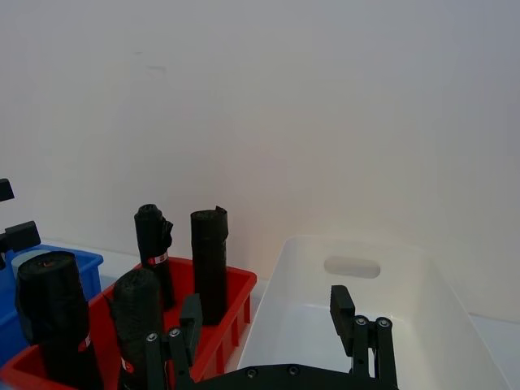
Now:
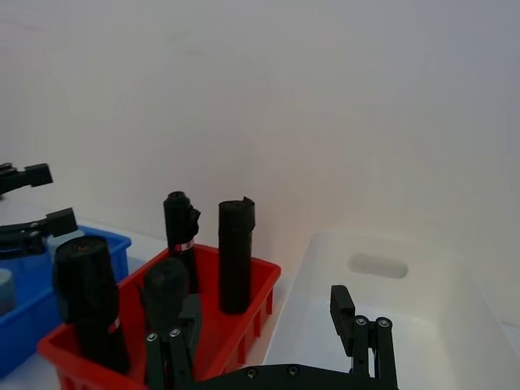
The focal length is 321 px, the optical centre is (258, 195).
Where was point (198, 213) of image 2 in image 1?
[171, 225]
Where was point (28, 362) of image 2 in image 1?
out of view
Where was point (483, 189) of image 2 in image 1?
[443, 186]
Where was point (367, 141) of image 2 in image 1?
[333, 146]
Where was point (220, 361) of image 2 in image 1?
[196, 371]
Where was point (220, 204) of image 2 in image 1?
[192, 214]
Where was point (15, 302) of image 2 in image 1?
out of view
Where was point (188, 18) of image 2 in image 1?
[154, 33]
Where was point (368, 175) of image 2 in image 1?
[336, 179]
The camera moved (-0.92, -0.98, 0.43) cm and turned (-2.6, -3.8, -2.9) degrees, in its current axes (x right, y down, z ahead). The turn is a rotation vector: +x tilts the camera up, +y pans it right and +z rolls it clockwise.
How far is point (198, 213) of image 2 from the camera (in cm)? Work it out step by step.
Same point in image 1: (171, 225)
Lens distortion: small
Corrected for the turn = (171, 225) rotated by (2.6, 3.8, 2.9) degrees = (193, 206)
Disparity in y = 206 - 213 = -7 px, too small to triangulate
Depth by eye ~ 44.3 cm
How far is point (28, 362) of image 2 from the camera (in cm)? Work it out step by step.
Same point in image 1: out of view, so can't triangulate
Depth by eye ~ 37.2 cm
